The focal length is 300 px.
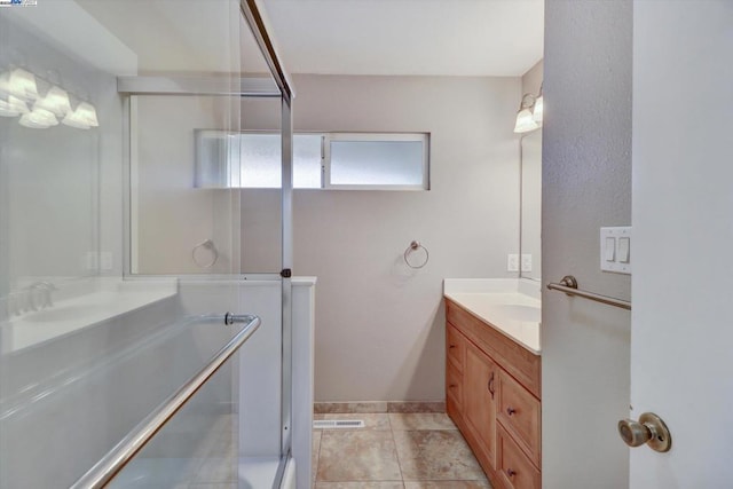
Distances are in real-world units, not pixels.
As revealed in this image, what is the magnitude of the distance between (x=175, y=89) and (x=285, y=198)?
2.20ft

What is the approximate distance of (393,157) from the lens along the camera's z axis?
7.82 feet

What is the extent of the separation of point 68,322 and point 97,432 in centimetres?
31

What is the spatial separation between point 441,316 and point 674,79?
6.60ft

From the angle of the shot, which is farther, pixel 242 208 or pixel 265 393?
pixel 242 208

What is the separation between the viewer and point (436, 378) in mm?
2316

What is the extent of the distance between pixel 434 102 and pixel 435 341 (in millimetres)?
1824

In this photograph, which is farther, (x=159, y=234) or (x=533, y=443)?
(x=533, y=443)

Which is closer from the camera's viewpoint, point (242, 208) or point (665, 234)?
point (665, 234)

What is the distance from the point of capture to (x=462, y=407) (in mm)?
1979

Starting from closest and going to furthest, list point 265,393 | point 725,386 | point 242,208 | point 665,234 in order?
point 725,386 → point 665,234 → point 265,393 → point 242,208

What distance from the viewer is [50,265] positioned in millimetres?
755

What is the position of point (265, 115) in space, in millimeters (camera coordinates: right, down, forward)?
(-754, -963, 2258)

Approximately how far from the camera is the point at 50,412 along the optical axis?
0.78m

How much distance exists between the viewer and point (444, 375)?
2.31 metres

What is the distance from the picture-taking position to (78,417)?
0.84 metres

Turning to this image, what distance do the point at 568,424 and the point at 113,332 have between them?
1448mm

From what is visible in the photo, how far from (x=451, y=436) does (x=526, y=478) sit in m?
0.82

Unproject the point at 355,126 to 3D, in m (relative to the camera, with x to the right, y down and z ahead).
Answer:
(-0.08, -0.89, 2.30)

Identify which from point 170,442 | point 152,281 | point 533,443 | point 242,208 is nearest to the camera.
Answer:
point 170,442

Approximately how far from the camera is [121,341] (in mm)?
884

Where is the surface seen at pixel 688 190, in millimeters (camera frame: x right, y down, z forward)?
(483, -81, 455)

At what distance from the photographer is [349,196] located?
2.30m
